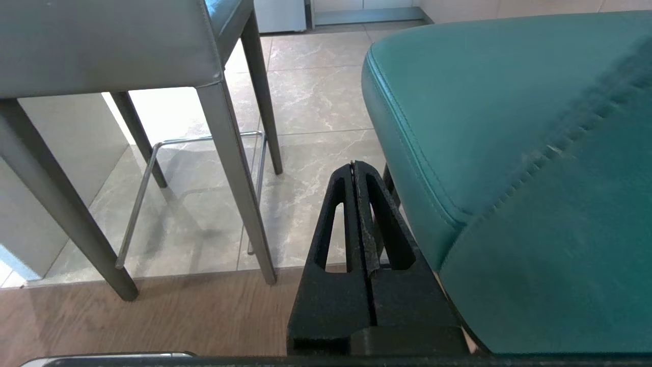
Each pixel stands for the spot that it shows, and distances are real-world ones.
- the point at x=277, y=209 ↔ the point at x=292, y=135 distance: 0.382 metres
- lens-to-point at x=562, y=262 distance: 0.110 metres
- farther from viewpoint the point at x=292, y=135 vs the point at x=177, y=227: The point at x=292, y=135
